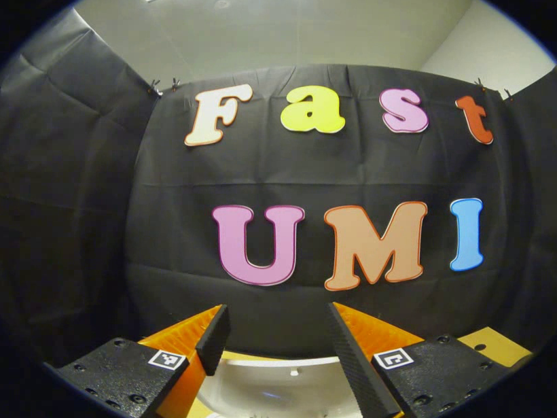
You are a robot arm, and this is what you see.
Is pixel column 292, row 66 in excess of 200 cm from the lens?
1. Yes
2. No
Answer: 2. No
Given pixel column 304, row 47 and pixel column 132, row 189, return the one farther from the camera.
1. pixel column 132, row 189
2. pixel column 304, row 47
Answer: 2. pixel column 304, row 47
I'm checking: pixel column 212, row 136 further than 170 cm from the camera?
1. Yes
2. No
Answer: 2. No
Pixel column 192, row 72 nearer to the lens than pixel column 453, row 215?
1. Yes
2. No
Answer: 2. No
